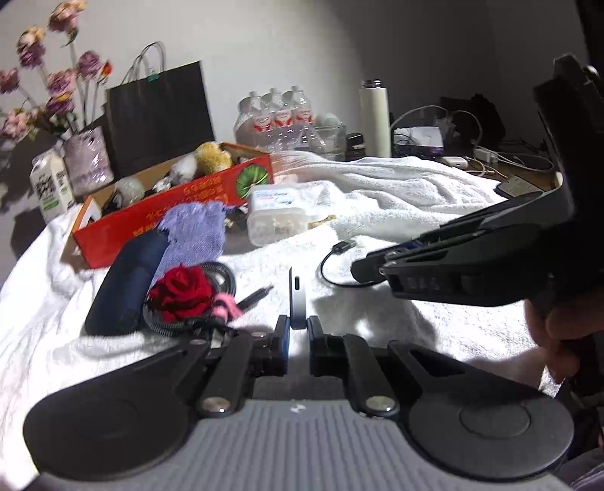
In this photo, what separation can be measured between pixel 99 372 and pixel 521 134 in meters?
1.694

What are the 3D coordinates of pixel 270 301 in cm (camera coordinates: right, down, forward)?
(-2.4, 4.0, 23.0)

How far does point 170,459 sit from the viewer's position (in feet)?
0.129

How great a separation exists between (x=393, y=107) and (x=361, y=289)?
2.968ft

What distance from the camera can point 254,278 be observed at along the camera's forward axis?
0.828 ft

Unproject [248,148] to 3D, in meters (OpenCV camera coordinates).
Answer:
(-0.090, -0.183, 0.469)

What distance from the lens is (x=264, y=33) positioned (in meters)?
0.621

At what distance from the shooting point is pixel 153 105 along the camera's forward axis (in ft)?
1.725

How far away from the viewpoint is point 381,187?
0.375 meters

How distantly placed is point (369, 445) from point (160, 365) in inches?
2.49

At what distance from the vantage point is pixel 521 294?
82 mm

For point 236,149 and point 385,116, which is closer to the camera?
point 236,149

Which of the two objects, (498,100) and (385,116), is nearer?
(385,116)

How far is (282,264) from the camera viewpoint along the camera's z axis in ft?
0.870

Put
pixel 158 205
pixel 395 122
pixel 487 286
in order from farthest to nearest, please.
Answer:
pixel 395 122
pixel 158 205
pixel 487 286

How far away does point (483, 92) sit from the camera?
3.305ft

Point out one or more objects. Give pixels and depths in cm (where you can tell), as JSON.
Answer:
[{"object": "clear plastic box", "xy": [278, 217]}, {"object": "dark blue pouch", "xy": [128, 280], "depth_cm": 21.8}, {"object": "red rose", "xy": [181, 289], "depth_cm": 20.7}, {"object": "cable", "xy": [341, 247]}, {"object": "purple cloth", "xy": [196, 234], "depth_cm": 29.8}, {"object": "white round disc", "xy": [296, 298]}]

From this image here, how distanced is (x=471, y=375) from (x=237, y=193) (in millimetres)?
396
